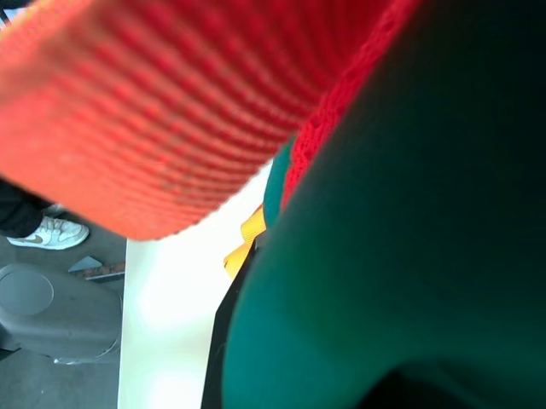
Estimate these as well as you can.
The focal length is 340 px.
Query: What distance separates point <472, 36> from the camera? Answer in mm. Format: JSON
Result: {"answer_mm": 53}
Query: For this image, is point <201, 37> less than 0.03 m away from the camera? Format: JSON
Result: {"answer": false}
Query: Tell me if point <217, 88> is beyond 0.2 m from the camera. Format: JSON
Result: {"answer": false}
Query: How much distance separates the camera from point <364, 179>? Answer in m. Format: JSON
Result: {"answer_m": 0.061}
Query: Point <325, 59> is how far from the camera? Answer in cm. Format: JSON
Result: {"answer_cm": 7.1}
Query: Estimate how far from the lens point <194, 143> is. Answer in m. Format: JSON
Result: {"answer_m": 0.073}
